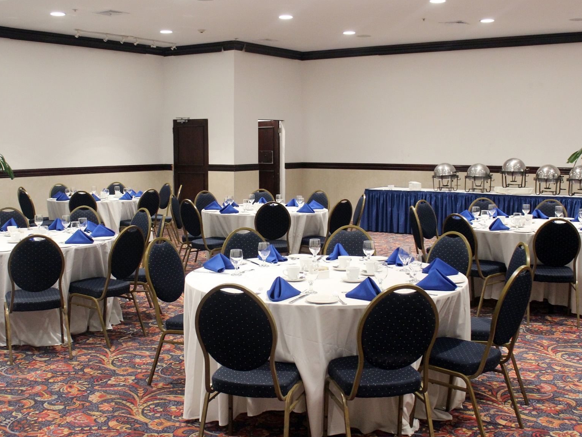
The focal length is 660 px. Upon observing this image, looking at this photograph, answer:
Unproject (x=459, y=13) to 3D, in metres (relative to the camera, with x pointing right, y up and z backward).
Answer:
(2.49, 3.02, -9.76)

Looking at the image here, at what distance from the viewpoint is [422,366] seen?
3652mm

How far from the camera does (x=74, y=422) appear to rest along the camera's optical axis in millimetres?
3979

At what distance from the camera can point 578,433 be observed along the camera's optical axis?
12.7 ft

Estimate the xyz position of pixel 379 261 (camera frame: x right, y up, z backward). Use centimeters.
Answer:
(65, -31, -484)

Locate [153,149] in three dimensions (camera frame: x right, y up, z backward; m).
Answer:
(-2.82, 1.41, -13.47)

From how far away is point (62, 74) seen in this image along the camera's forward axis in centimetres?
1148

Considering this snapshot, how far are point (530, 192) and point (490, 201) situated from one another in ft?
9.24

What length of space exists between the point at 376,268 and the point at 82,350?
2.62m

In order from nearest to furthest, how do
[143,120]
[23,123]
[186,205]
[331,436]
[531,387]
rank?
1. [331,436]
2. [531,387]
3. [186,205]
4. [23,123]
5. [143,120]

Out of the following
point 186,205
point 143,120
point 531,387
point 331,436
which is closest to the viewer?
point 331,436

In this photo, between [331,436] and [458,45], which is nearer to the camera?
[331,436]

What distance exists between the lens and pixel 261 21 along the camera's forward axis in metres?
10.3

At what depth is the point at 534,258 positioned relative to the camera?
6.26 meters

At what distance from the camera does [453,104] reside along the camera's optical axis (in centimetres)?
1273

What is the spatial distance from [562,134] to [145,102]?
7884 mm

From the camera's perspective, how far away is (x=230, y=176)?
12.7 metres

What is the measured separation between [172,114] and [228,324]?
35.1ft

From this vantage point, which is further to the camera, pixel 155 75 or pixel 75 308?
pixel 155 75

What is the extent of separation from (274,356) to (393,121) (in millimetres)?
10547

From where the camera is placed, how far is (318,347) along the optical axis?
11.7ft

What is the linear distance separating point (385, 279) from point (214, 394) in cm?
137

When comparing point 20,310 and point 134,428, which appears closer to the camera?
point 134,428
